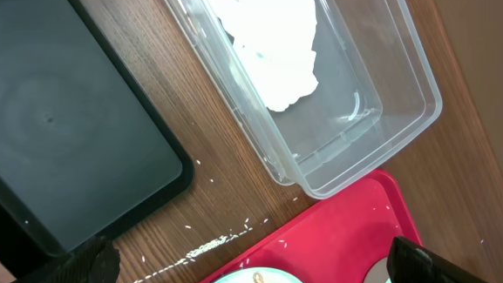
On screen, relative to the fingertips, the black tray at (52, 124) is higher.
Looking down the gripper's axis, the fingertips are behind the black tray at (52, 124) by 8 inches.
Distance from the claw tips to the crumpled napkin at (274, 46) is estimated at 11 inches.
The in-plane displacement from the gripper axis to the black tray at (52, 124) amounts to 8 inches to the left and 1 inch down.
